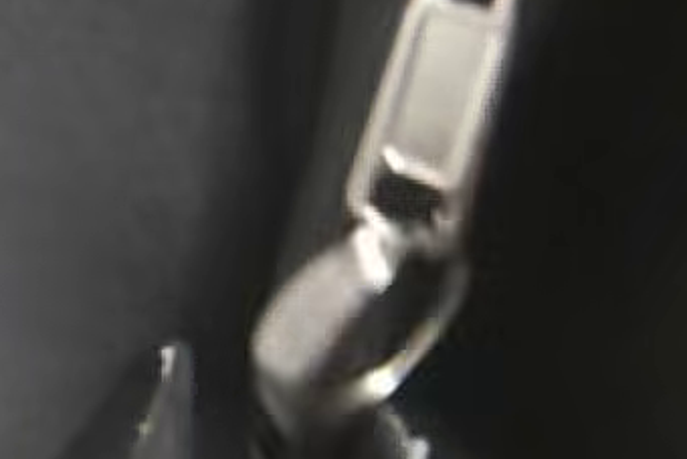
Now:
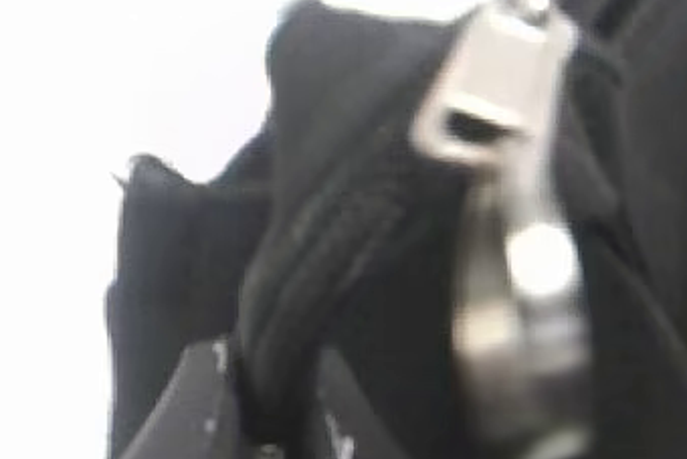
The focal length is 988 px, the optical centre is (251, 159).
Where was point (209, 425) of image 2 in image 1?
on the gripper
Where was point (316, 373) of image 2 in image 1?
on the gripper
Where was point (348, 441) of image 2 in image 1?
on the gripper
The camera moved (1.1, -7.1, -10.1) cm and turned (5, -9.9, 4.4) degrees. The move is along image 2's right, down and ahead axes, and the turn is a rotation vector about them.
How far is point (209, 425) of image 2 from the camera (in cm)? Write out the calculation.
Same point in image 1: it moves with the camera, so can't triangulate
Depth: about 9.3 cm
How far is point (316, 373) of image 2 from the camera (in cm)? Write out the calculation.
Same point in image 1: it moves with the camera, so can't triangulate
Depth: about 10.6 cm
